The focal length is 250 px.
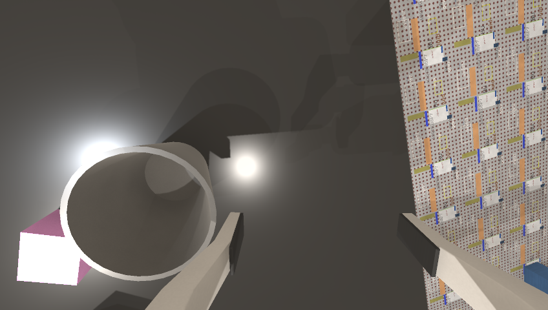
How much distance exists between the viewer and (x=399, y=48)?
1030 millimetres

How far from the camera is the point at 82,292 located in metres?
0.221

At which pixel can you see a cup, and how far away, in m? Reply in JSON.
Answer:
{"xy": [140, 210], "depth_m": 0.183}

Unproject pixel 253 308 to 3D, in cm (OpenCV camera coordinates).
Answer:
(-2.1, 15.5, 25.4)

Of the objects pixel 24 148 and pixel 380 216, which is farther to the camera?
pixel 380 216

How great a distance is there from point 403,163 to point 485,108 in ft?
4.150

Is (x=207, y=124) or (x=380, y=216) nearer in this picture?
(x=207, y=124)

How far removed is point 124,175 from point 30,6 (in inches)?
5.25

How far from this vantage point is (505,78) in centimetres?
114.2

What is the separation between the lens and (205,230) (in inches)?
5.73

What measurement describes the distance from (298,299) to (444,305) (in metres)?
1.591

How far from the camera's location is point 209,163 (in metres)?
0.216

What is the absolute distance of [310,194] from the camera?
238mm

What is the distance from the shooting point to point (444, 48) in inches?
41.85

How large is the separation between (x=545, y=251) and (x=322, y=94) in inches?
78.91

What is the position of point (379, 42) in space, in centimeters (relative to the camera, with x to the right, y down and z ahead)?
(9.2, -9.8, 21.9)

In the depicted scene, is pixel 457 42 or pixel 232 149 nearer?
pixel 232 149

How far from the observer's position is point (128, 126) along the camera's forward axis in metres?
0.199

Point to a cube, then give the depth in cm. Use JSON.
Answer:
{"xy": [49, 254], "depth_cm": 17.4}
